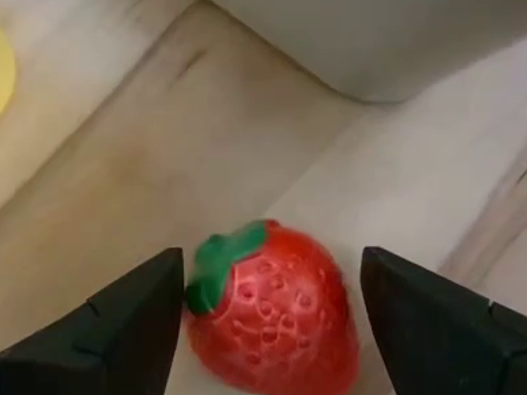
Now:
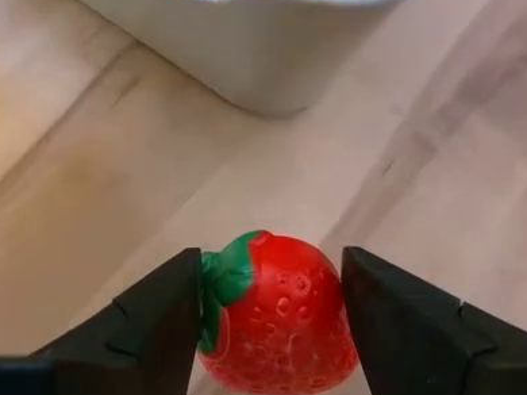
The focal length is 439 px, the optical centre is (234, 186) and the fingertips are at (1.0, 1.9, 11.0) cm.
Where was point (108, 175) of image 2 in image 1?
[165, 172]
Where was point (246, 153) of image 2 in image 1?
[343, 149]
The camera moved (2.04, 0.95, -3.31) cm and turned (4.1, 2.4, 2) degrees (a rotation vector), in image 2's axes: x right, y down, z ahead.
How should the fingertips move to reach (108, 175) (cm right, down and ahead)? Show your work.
In image 1: (165, 172)
Lens distortion: small
Without the rotation = (165, 172) rotated by (-4.1, -2.4, -2) degrees = (146, 206)
Disparity in x = 146 - 108 = 38 px
Pixels from centre = 146 - 234 = -88 px
Depth = (focal length * move right - pixels from centre * move ahead) / disparity = (439 * 2.04 - (-88) * (-3.31)) / 38 = (895.56 - 291.28) / 38 = 604.28 / 38 = 15.9 cm
Right of the camera = (x - centre x) * depth / focal length = (108 - 234) * 15.9 / 439 = -4.6 cm
Down from the camera = (y - centre y) * depth / focal length = (175 - 186) * 15.9 / 439 = -0.4 cm
From the fingertips = (right, down, depth) - fingertips = (-4.6, -0.4, 15.9) - (1.0, 1.9, 11.0) = (-5.6, -2.3, 4.9) cm
Between the fingers? no
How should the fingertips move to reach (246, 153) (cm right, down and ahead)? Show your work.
In image 1: (343, 149)
Lens distortion: small
Without the rotation = (343, 149) rotated by (-4.1, -2.4, -2) degrees = (323, 177)
Disparity in x = 323 - 246 = 77 px
Pixels from centre = 323 - 234 = 89 px
Depth = (focal length * move right - pixels from centre * move ahead) / disparity = (439 * 2.04 - 89 * (-3.31)) / 77 = (895.56 - (-294.59)) / 77 = 1190.15 / 77 = 15.5 cm
Right of the camera = (x - centre x) * depth / focal length = (246 - 234) * 15.5 / 439 = 0.4 cm
Down from the camera = (y - centre y) * depth / focal length = (153 - 186) * 15.5 / 439 = -1.2 cm
From the fingertips = (right, down, depth) - fingertips = (0.4, -1.2, 15.5) - (1.0, 1.9, 11.0) = (-0.6, -3.1, 4.5) cm
Between the fingers? no
